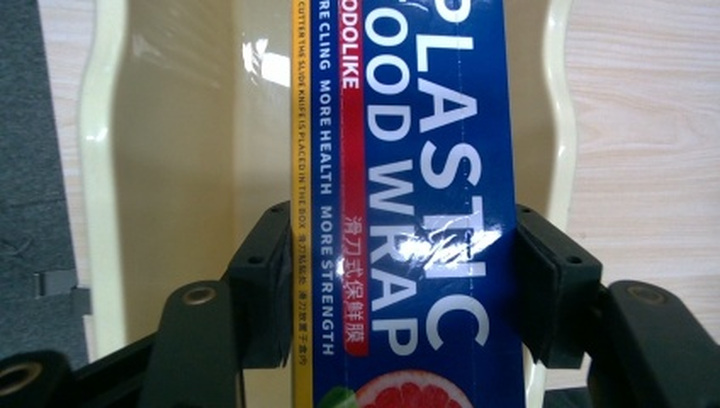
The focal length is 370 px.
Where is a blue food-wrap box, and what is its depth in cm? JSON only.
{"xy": [406, 337], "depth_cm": 8.6}
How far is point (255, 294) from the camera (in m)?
0.075
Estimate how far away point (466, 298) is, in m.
0.089
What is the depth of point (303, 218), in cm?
9.0
